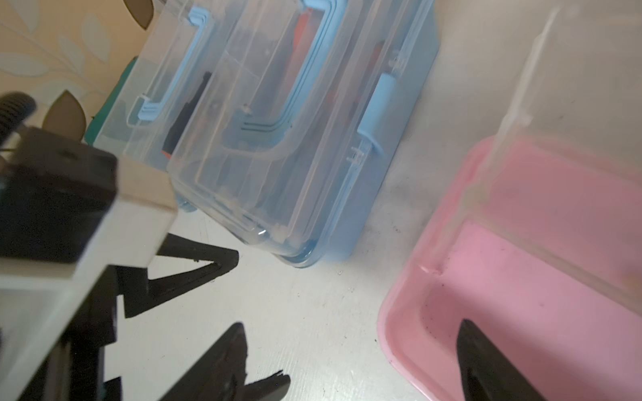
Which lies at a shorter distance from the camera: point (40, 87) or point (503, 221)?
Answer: In the depth comparison of point (40, 87) and point (503, 221), the closer one is point (503, 221).
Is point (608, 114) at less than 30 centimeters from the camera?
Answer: Yes
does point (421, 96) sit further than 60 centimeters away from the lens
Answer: No
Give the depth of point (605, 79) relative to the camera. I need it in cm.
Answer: Seen from the camera, point (605, 79) lies at a depth of 19.0 centimeters.
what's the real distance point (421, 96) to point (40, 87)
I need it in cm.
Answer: As the crow flies, point (421, 96) to point (40, 87) is 64.8 centimeters.
